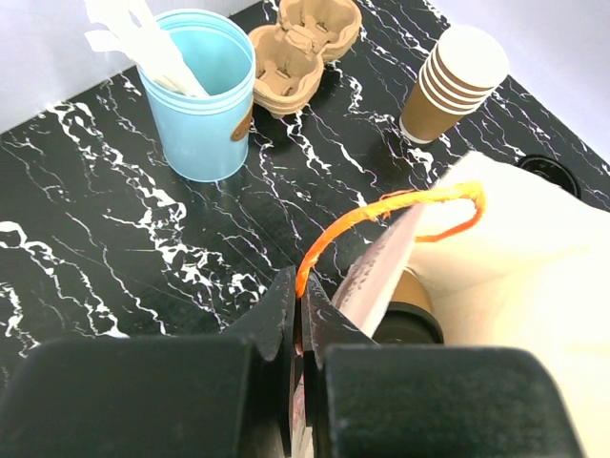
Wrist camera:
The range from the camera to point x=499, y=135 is 58.2 cm.
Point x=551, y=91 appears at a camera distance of 62.4 cm.
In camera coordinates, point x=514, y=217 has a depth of 25.1 cm.
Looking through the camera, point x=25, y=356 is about 3.3 cm away.
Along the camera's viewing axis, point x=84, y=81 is 46.1 cm out.
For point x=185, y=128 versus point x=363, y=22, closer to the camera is point x=185, y=128.
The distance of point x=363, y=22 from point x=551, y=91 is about 33.9 cm.
